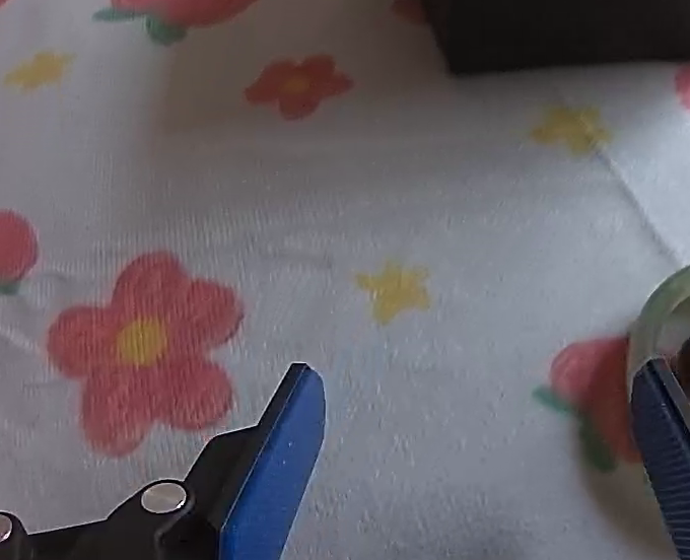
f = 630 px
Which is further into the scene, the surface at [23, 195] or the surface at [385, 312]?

The surface at [23, 195].

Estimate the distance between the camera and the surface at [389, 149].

0.185 m.

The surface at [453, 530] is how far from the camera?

0.122 m.

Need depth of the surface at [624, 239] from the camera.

0.160 m.

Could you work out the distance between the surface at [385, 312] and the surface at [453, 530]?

0.056 m.

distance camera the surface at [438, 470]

0.130 m.

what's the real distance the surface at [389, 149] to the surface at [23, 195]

0.122 m.

